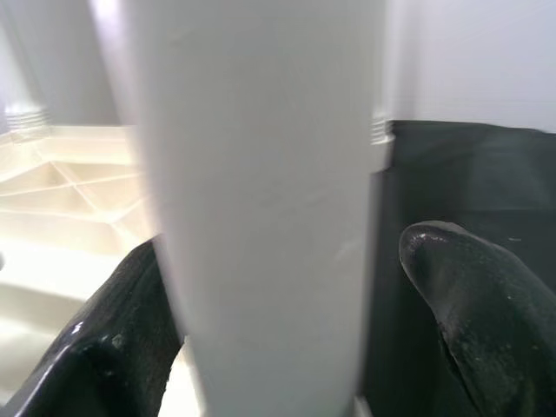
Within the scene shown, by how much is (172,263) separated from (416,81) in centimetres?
51.0

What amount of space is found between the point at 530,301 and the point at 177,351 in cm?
6.5

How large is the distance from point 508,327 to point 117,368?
6.7cm

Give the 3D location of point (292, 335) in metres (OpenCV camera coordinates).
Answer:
(0.003, 0.024, 0.065)

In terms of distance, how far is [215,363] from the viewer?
2.72 inches

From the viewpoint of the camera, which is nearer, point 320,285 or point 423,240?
point 320,285

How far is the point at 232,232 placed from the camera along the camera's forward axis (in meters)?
0.060

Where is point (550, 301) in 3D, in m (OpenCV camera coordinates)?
(0.046, 0.016, 0.059)

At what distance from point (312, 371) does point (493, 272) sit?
0.131 feet

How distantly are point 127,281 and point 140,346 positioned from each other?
1.2 cm

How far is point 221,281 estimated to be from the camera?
0.207ft

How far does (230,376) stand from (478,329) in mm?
48

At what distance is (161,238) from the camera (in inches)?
2.61

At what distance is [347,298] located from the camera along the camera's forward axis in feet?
0.222

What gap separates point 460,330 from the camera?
0.228 ft

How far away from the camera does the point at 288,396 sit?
0.233 feet

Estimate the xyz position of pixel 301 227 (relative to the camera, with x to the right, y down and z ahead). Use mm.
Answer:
(4, 4, 57)

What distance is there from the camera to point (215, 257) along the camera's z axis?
0.204ft

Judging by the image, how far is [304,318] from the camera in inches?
2.53
